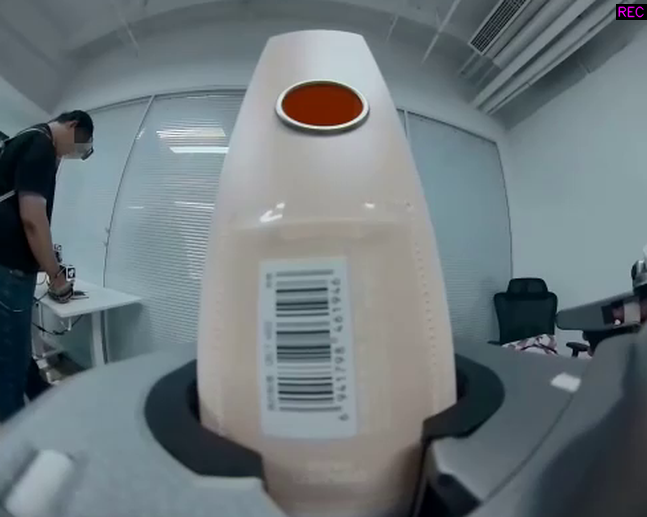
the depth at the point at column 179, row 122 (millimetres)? 1151 mm
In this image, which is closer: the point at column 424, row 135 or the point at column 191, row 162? The point at column 191, row 162
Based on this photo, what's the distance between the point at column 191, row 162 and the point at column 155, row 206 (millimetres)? 394 mm
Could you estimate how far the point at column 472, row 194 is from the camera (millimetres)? 1407 mm
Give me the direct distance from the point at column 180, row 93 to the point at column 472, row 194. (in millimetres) 2649 mm
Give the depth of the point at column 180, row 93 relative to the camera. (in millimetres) 1137 mm
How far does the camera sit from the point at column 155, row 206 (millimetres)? 1115 mm
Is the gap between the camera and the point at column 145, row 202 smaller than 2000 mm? Yes
